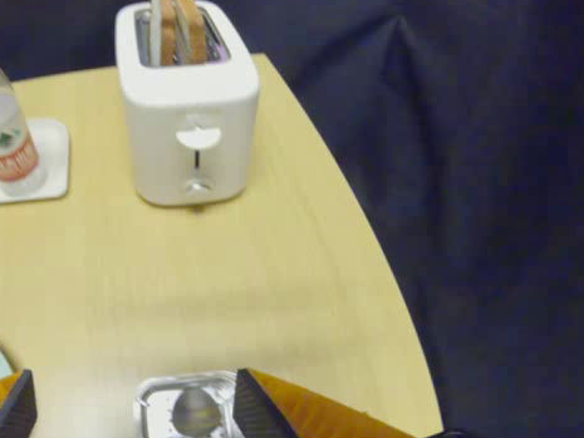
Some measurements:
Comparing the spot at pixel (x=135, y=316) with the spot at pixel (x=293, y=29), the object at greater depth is the spot at pixel (x=293, y=29).
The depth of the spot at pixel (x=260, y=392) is 127 mm.
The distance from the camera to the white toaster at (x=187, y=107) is 297 mm.
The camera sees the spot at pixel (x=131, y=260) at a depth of 371 mm.
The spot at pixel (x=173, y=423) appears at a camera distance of 276 mm.
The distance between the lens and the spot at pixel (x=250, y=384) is 133 mm.
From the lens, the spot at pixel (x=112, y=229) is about 386 mm away.
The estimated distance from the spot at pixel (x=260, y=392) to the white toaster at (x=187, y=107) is 249 mm.
